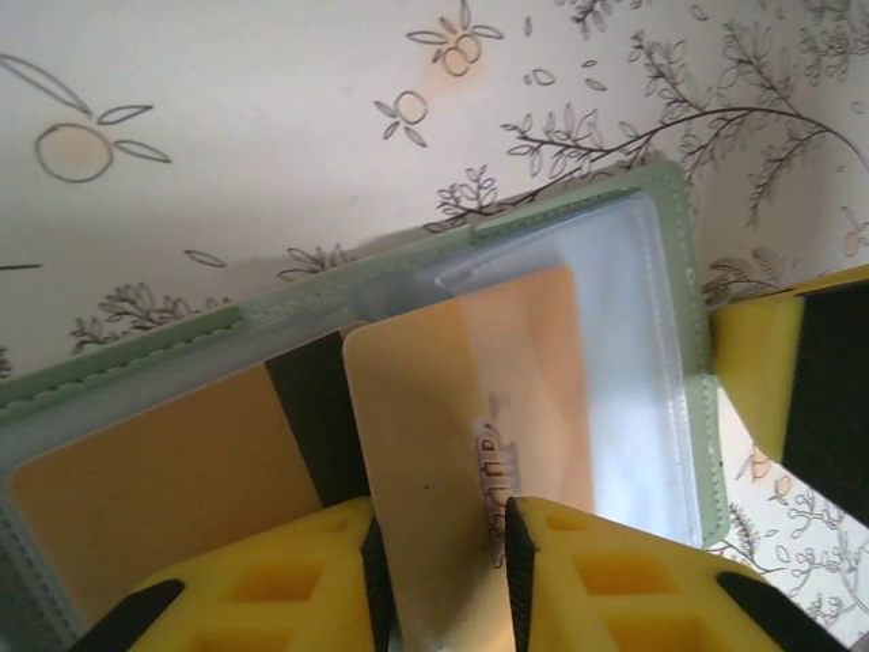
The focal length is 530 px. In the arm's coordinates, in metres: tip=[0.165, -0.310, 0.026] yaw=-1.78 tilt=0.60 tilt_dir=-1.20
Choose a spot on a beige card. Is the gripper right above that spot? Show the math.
Beige card: at (460, 366)
Going straight down, the gripper lands at: (449, 520)
Gap right in the picture ~ 0.003 m
Gap up in the picture ~ 0.028 m
Picture right, in the arm's axes = (cos(yaw), sin(yaw)) = (cos(-1.78), sin(-1.78)) = (-0.208, -0.978)
Picture up, in the arm's axes = (-sin(yaw), cos(yaw)) = (0.978, -0.208)
Move = gap right * picture right + gap up * picture up = 0.003 * (-0.208, -0.978) + 0.028 * (0.978, -0.208) = (0.027, -0.009) m
Goal = tip + move = (0.165, -0.310) + (0.027, -0.009) = (0.192, -0.319) m
Distance to move = sqrt(0.027**2 + (-0.009)**2) = 0.028 m
Lined up (within 0.02 m)? 0.028 >= 0.02, so no
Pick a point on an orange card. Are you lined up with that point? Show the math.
Orange card: at (150, 477)
Going straight down, the gripper lands at: (449, 520)
Gap right in the picture ~ -0.045 m
Gap up in the picture ~ 0.016 m
Picture right, in the arm's axes = (cos(yaw), sin(yaw)) = (cos(-1.78), sin(-1.78)) = (-0.208, -0.978)
Picture up, in the arm's axes = (-sin(yaw), cos(yaw)) = (0.978, -0.208)
Move = gap right * picture right + gap up * picture up = -0.045 * (-0.208, -0.978) + 0.016 * (0.978, -0.208) = (0.025, 0.041) m
Goal = tip + move = (0.165, -0.310) + (0.025, 0.041) = (0.190, -0.269) m
Distance to move = sqrt(0.025**2 + 0.041**2) = 0.048 m
Lined up (within 0.02 m)? 0.048 >= 0.02, so no
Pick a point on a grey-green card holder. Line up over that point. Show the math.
Grey-green card holder: at (680, 272)
Going straight down, the gripper lands at: (449, 520)
Gap right in the picture ~ 0.075 m
Gap up in the picture ~ 0.041 m
Picture right, in the arm's axes = (cos(yaw), sin(yaw)) = (cos(-1.78), sin(-1.78)) = (-0.208, -0.978)
Picture up, in the arm's axes = (-sin(yaw), cos(yaw)) = (0.978, -0.208)
Move = gap right * picture right + gap up * picture up = 0.075 * (-0.208, -0.978) + 0.041 * (0.978, -0.208) = (0.024, -0.082) m
Goal = tip + move = (0.165, -0.310) + (0.024, -0.082) = (0.189, -0.392) m
Distance to move = sqrt(0.024**2 + (-0.082)**2) = 0.085 m
Lined up already (within 0.02 m)? 0.085 >= 0.02, so no
